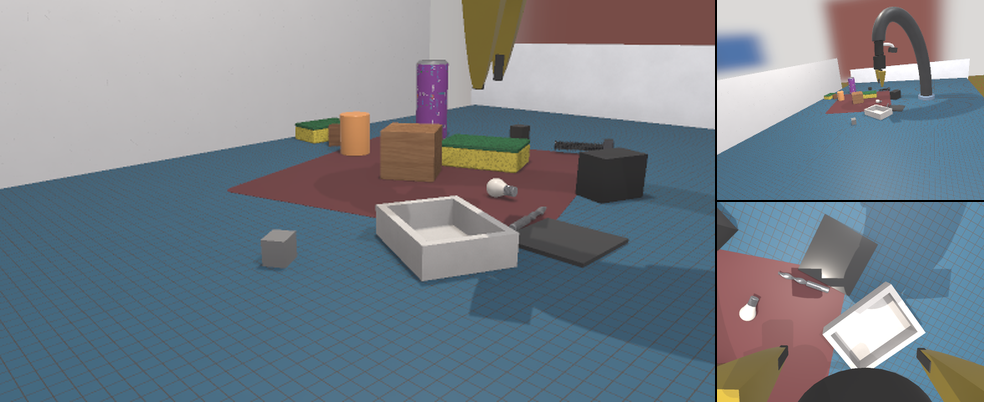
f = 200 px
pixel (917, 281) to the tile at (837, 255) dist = 123 mm.
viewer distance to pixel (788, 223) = 266 mm.
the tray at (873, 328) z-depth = 305 mm.
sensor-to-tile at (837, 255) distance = 276 mm.
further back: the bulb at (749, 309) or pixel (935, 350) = Pixel (935, 350).
